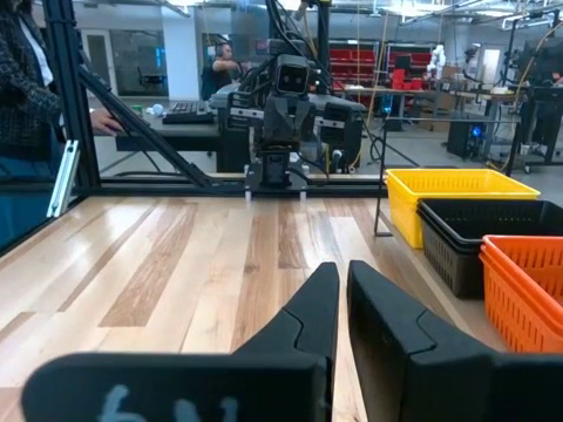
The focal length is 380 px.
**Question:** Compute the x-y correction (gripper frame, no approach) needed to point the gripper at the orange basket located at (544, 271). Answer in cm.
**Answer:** Right: 21.9 cm and down: 12.4 cm

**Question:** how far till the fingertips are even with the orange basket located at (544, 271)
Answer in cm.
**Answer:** 22.2 cm

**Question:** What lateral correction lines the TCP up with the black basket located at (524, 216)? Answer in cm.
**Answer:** Right: 25.3 cm

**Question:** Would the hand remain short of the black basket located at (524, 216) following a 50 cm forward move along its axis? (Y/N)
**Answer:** N

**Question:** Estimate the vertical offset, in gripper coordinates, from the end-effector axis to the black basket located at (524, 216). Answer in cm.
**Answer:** Down: 10.8 cm

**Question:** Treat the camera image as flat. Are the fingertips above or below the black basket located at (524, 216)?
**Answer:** Below

